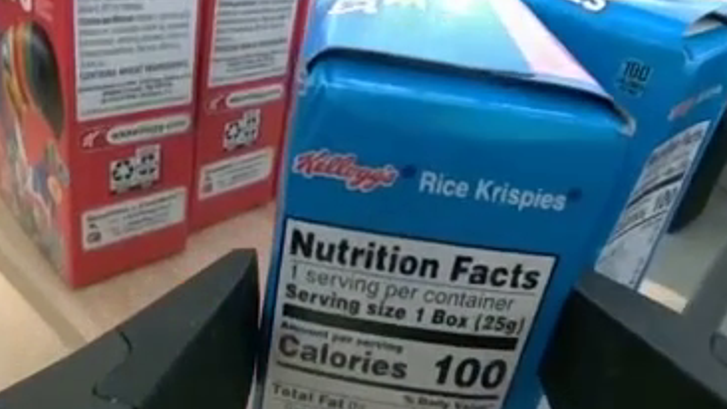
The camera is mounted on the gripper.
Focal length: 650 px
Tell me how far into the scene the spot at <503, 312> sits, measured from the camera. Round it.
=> 4 inches.
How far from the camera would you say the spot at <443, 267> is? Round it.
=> 4 inches.
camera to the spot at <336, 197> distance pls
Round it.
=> 3 inches.
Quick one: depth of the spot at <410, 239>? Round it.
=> 4 inches.
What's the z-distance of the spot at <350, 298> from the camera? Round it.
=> 4 inches.
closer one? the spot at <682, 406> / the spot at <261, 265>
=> The spot at <682, 406>.
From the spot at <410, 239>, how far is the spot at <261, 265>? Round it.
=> 6 inches.
